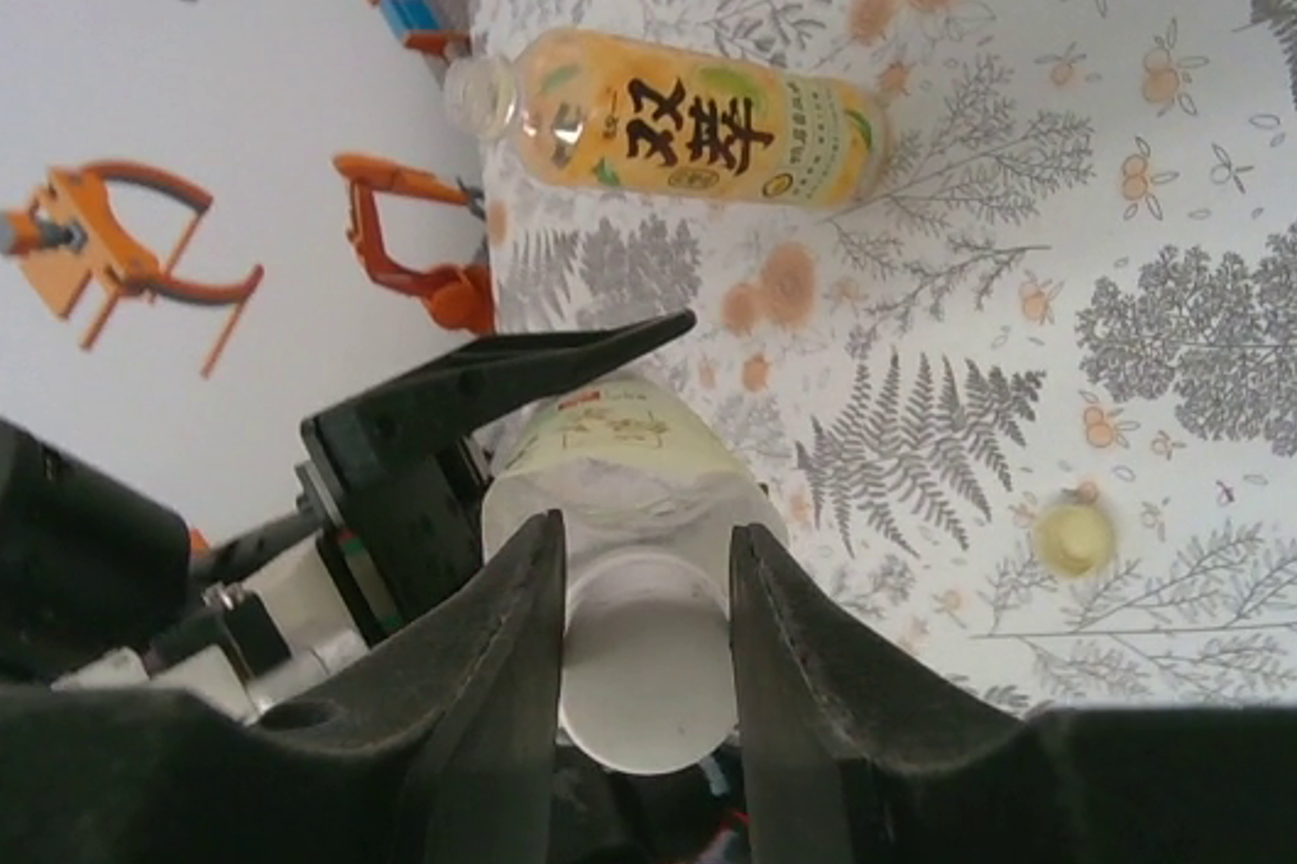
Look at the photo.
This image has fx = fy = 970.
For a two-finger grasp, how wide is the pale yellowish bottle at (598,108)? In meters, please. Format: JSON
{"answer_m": 0.056}

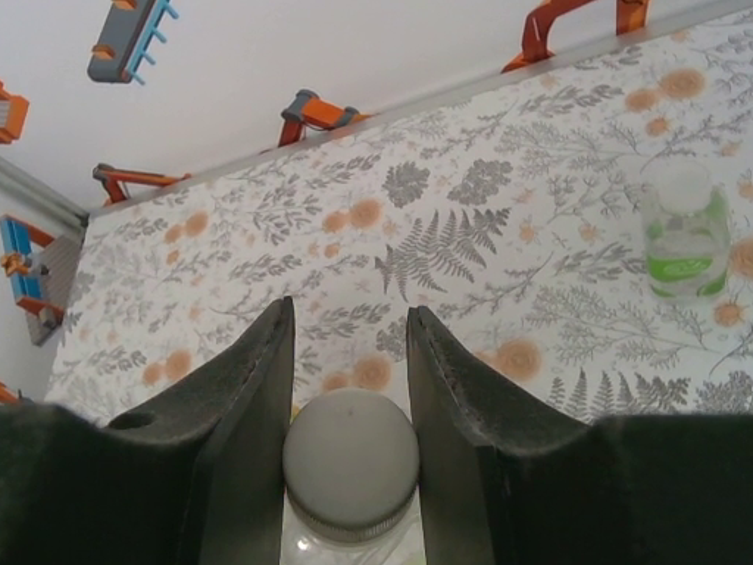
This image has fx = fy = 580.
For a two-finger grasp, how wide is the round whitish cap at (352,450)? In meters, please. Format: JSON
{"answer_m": 0.027}

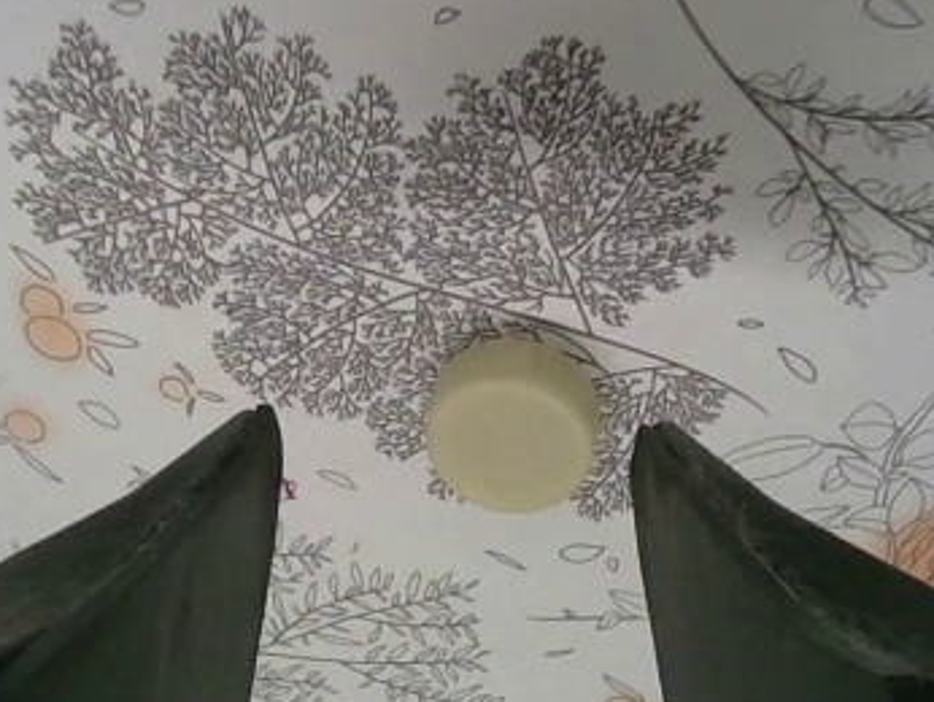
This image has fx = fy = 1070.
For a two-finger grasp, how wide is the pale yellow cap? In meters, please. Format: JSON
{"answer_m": 0.029}

